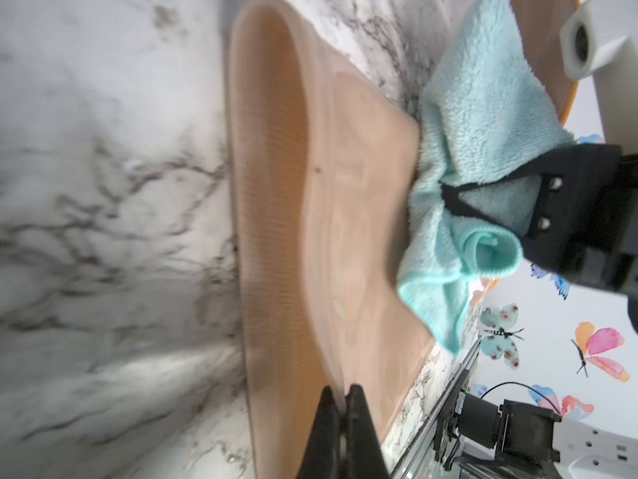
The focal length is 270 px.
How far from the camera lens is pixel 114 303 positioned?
67 millimetres

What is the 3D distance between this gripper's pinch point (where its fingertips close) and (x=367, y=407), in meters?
0.019

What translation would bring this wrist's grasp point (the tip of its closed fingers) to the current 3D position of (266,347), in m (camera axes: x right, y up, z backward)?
(-0.025, 0.015, -0.004)

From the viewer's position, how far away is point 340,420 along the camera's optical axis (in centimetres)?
7.7

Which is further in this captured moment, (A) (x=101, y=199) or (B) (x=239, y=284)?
(B) (x=239, y=284)

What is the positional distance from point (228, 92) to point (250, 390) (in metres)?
0.094

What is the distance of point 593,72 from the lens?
0.445 feet

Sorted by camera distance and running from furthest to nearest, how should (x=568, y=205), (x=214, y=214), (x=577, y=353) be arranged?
(x=577, y=353) → (x=568, y=205) → (x=214, y=214)

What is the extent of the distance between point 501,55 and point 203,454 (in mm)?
201

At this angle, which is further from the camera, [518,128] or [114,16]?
[518,128]

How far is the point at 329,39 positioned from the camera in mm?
110

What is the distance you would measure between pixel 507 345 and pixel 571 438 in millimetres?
352

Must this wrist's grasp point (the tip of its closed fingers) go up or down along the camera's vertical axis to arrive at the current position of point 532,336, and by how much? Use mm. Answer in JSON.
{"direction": "down", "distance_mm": 173}

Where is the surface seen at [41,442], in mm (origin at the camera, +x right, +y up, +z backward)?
(-59, -41, -60)

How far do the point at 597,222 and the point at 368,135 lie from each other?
12.6 centimetres

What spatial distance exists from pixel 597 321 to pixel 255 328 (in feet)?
2.634

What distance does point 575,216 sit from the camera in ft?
0.437

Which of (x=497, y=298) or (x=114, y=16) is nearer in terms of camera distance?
(x=114, y=16)

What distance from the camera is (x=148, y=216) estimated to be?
70mm

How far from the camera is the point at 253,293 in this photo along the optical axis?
9.2 cm

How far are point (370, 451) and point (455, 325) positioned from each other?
13.9 cm

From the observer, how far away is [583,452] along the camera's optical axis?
0.323 metres

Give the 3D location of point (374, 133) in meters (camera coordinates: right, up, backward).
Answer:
(0.025, 0.043, -0.118)

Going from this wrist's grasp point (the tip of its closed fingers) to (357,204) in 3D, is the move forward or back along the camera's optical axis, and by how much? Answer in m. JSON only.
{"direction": "forward", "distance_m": 0.022}

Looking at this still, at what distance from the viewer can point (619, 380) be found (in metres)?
0.528

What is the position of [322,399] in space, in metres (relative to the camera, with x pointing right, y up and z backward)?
(0.001, -0.048, -0.085)

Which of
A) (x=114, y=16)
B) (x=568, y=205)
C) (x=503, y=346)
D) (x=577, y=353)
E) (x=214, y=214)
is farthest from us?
(x=503, y=346)
